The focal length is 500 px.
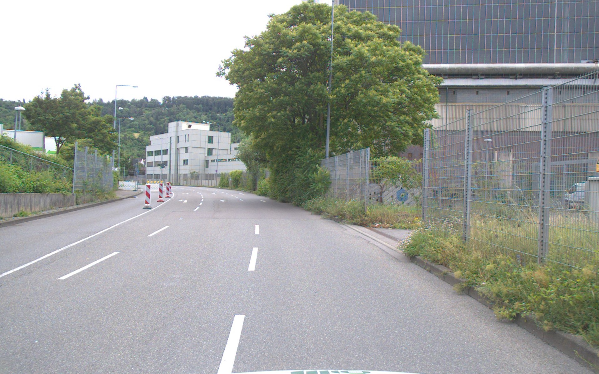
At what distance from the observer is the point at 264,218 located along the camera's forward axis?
21.5 m

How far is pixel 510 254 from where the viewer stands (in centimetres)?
728

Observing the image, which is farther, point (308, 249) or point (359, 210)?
point (359, 210)

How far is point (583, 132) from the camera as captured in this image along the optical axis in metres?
5.57

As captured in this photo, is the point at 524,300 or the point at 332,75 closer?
the point at 524,300

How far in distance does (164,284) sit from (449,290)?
4.32m

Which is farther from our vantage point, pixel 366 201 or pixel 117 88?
pixel 117 88

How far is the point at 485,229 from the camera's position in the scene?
26.9 feet

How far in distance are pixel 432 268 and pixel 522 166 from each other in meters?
2.69

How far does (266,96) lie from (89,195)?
1197 cm

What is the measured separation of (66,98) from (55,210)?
14.0m

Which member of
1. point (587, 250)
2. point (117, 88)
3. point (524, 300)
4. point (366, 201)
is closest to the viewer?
point (587, 250)

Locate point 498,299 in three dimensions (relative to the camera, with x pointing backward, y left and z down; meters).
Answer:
(-6.23, -2.40, 1.36)

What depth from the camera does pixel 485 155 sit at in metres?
8.09

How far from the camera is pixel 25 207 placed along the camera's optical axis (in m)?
19.7

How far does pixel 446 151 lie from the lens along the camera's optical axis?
1014cm

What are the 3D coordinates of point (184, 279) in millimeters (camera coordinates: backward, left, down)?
(-8181, 1941, 1476)

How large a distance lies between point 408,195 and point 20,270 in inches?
610

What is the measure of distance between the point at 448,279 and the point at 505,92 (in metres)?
61.9

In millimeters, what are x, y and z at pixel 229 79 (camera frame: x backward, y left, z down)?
(-30105, 4473, -5960)

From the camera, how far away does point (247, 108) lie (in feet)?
102

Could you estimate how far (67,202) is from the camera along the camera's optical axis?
998 inches

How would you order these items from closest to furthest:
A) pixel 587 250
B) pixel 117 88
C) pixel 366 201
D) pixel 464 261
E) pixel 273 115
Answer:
pixel 587 250, pixel 464 261, pixel 366 201, pixel 273 115, pixel 117 88
